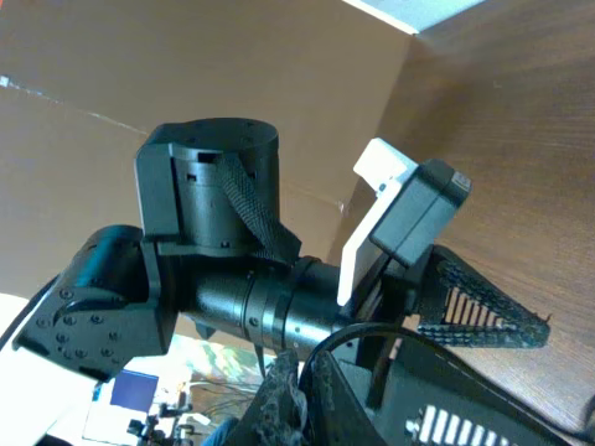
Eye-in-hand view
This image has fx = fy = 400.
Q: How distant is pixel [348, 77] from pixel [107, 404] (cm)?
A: 219.3 centimetres
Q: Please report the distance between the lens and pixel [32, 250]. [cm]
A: 81.1 centimetres
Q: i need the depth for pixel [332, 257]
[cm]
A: 92.3 centimetres
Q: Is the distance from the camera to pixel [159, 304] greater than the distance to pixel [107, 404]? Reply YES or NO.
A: NO
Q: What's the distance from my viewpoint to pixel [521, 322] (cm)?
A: 22.8 centimetres
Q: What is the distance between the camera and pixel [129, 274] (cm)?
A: 22.5 centimetres
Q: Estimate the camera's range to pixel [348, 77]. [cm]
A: 88.9 centimetres
